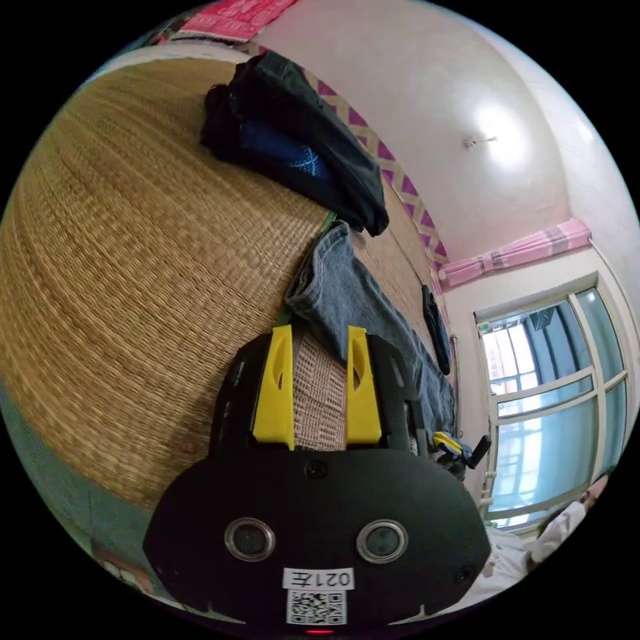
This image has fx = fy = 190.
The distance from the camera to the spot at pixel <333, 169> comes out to 0.21 m.
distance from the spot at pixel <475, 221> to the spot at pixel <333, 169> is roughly 1.96 m
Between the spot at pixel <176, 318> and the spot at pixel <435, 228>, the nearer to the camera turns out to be the spot at pixel <176, 318>.
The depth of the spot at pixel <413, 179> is 1.22 m.
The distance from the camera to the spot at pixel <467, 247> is 1.51 m.
